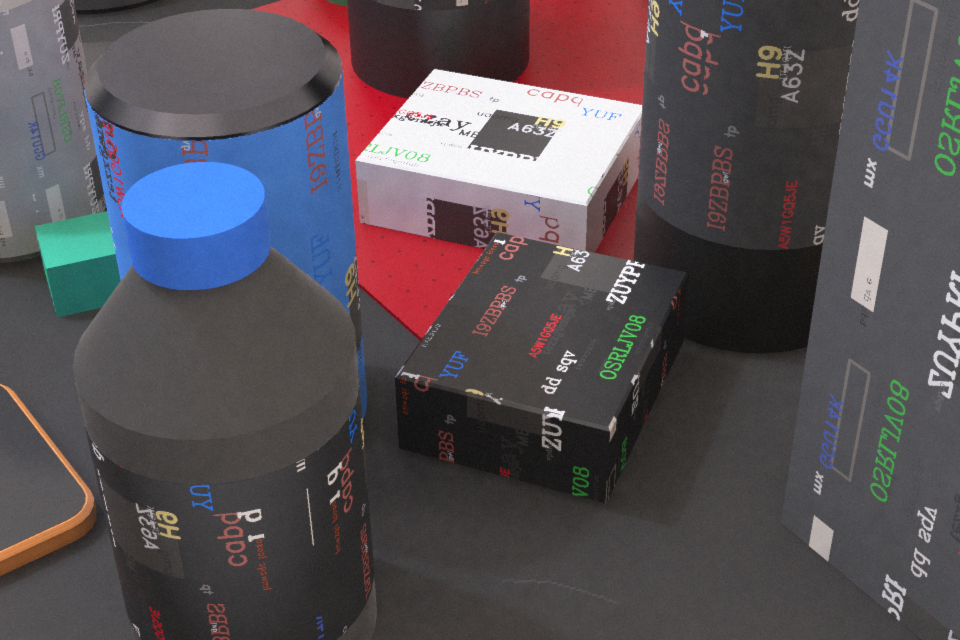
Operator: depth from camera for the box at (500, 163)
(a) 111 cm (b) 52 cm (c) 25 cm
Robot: b
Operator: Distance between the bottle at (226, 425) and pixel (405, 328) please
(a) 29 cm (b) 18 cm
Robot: b
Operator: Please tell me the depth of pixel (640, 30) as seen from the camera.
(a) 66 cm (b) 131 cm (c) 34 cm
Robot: a
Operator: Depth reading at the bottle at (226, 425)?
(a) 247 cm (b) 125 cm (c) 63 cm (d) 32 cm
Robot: d
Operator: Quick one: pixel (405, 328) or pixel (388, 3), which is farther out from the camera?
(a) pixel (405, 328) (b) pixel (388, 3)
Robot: b
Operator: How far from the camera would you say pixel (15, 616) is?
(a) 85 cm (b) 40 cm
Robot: b
